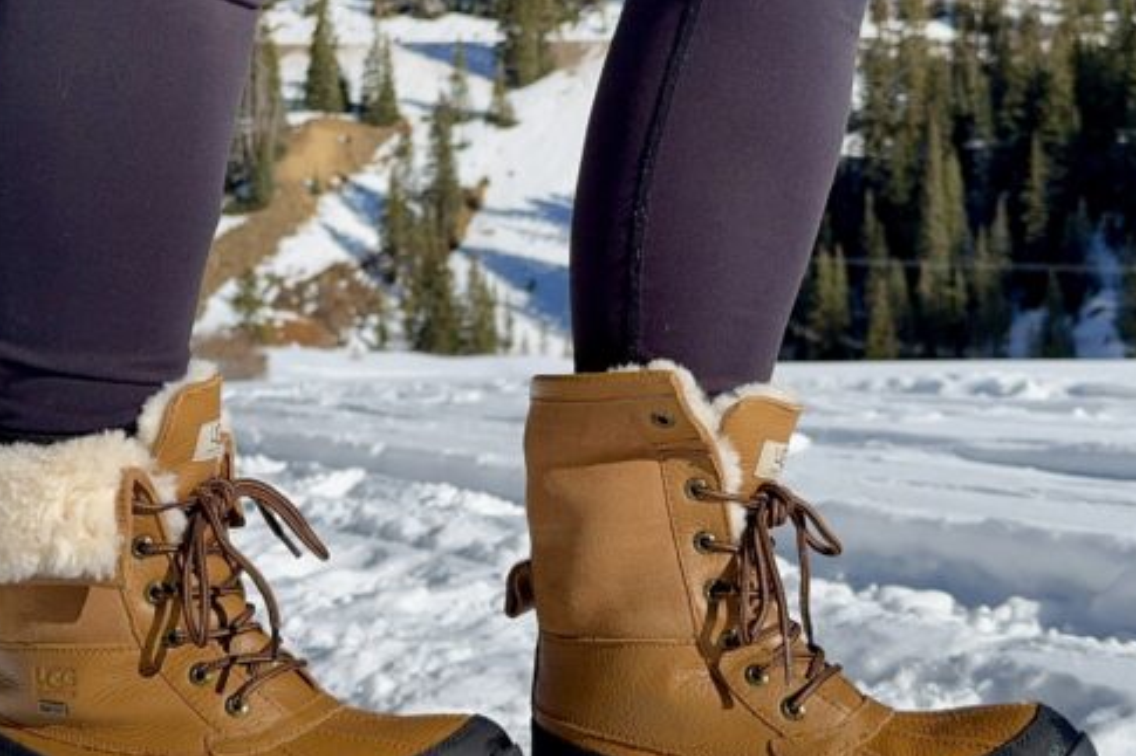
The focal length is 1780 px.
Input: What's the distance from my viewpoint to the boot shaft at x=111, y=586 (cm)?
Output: 90.0
